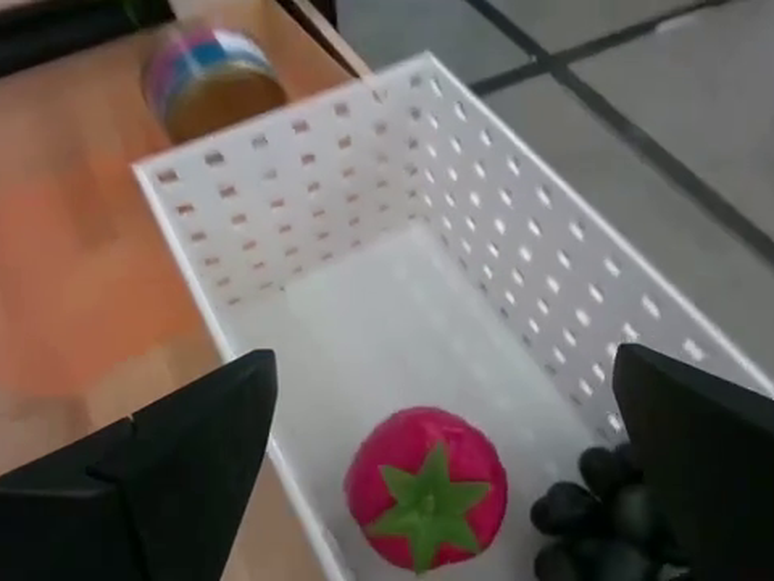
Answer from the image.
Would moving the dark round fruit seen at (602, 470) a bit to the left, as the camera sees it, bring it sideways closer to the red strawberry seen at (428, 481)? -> Yes.
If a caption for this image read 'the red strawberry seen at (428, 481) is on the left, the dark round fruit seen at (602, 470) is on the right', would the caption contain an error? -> No.
